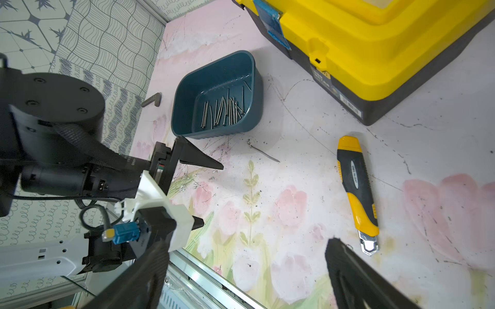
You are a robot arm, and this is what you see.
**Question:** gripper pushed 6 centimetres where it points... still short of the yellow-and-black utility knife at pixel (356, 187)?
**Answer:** Yes

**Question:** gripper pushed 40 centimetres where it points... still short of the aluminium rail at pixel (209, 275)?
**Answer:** No

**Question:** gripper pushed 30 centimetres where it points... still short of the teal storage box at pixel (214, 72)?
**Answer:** Yes

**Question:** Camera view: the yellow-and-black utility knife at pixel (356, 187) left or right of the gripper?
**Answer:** From what I can see, right.

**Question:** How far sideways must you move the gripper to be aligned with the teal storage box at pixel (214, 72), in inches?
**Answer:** Just about 3.2 inches to the left.

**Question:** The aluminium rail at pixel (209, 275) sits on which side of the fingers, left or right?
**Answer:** Left, I think.

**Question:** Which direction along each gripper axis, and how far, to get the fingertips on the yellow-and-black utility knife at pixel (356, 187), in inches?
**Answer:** It's 6.2 inches to the right, 2.6 inches down and 5.5 inches forward.

